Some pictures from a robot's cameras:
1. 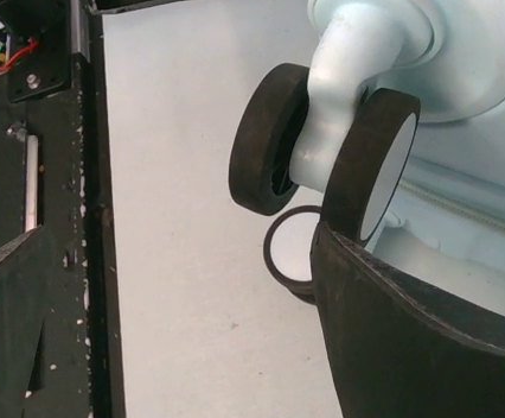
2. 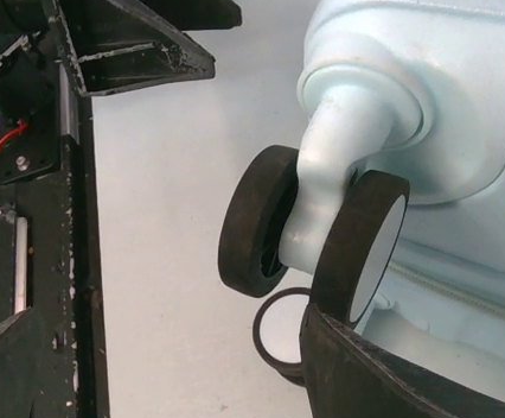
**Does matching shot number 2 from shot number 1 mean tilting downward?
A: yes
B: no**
B

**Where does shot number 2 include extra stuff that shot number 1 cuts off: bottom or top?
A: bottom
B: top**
B

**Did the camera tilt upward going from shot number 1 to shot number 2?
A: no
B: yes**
B

